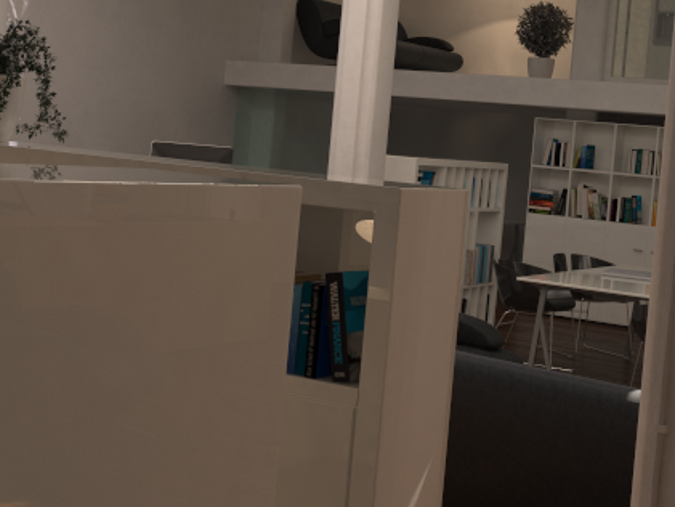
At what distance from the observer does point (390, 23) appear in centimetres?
1302

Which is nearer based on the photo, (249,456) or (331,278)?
(249,456)

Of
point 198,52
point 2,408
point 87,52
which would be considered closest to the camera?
point 2,408

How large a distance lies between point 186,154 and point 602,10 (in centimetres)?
638

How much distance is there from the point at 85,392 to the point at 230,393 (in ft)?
2.02

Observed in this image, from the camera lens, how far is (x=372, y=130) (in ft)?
42.5

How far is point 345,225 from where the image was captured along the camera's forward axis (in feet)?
16.6

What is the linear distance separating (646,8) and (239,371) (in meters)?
15.6

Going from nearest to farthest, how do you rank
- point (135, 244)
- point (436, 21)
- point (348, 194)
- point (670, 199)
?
point (135, 244) → point (348, 194) → point (670, 199) → point (436, 21)

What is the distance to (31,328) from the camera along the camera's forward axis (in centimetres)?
295

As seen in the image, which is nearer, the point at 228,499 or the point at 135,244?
the point at 135,244

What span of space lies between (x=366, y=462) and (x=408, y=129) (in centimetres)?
1975

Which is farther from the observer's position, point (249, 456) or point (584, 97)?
point (584, 97)

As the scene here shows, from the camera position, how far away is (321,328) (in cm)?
463

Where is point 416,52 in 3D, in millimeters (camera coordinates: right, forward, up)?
(1189, 21628, 3055)

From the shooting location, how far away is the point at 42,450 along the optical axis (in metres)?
3.03

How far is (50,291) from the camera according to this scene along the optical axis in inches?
118

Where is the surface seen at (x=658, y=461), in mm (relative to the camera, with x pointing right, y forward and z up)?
(1137, 5310, -735)

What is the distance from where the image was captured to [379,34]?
1287cm

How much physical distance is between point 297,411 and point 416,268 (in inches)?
23.5

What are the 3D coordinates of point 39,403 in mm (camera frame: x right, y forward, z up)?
(-632, 3002, -318)

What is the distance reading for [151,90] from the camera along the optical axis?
18529 mm

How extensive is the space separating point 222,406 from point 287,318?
0.37 metres
